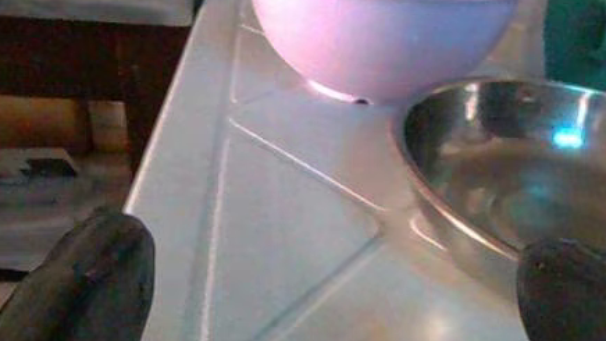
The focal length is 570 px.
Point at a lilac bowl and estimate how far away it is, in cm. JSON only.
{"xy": [381, 24], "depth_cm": 23.4}
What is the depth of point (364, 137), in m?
0.26
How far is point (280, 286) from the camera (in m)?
0.17
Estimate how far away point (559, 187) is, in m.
0.23
